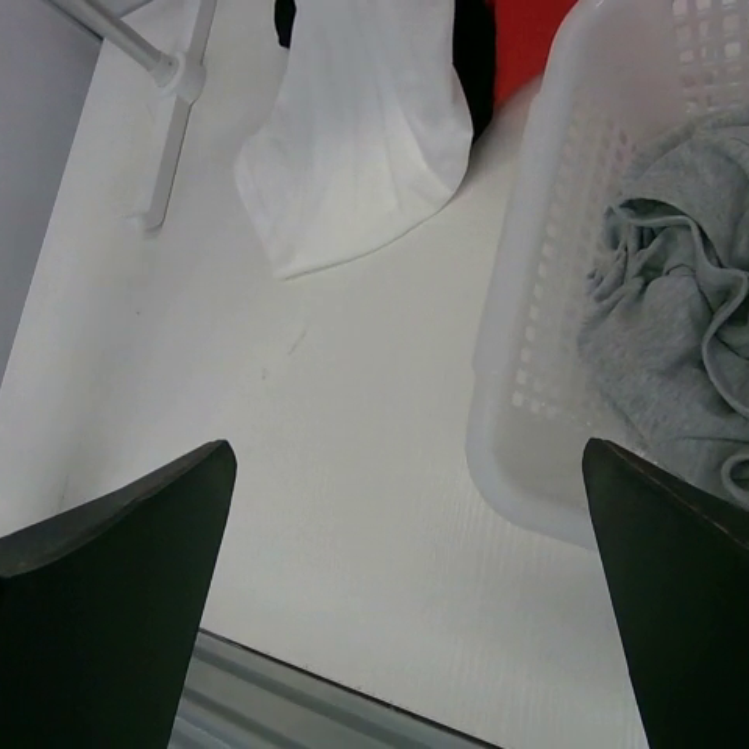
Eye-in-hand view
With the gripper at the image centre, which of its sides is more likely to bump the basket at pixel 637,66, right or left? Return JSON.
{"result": "right"}
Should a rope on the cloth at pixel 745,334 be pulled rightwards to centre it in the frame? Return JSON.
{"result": "no"}
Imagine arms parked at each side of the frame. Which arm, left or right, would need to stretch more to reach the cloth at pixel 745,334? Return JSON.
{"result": "left"}
